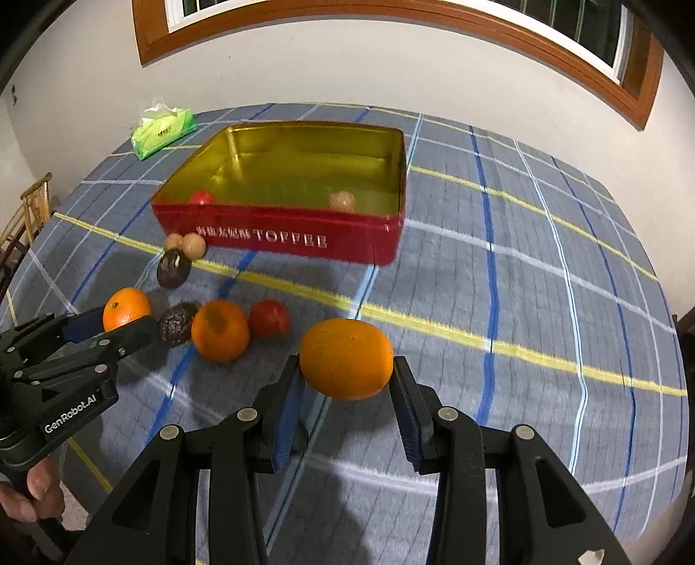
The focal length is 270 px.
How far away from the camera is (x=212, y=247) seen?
0.23 meters

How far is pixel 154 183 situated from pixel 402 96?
558mm

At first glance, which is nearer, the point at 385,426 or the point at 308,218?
the point at 385,426

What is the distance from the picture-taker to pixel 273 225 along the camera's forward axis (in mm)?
195

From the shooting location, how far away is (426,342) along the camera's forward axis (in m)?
0.18

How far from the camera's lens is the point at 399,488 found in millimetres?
128

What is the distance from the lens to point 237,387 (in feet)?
0.53

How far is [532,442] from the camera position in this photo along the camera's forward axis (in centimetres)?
5.7

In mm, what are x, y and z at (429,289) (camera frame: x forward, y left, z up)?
(205, -65, 5)

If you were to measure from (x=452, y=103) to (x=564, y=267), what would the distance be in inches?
19.41

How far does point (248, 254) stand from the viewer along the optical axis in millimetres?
222

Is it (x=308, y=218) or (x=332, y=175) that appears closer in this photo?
(x=308, y=218)

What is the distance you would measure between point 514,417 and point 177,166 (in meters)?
0.51

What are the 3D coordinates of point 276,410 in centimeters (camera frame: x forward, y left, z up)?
(7.9, 2.3, -3.7)

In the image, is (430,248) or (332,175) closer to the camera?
(430,248)

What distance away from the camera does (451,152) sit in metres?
0.34

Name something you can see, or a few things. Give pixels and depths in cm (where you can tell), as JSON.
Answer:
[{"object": "smooth oval orange", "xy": [346, 357], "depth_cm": 10.2}, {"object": "small red fruit", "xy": [201, 198]}]

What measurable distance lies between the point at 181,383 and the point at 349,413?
0.397 ft
